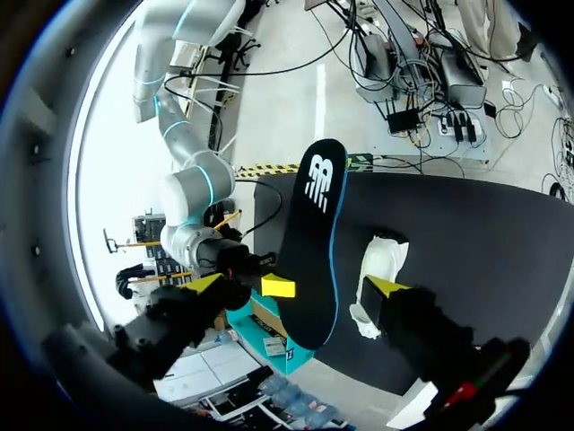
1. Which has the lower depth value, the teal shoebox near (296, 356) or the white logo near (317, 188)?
The white logo.
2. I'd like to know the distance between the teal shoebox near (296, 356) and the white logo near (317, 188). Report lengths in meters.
~0.596 m.
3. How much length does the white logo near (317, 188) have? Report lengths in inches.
~1.9 in.
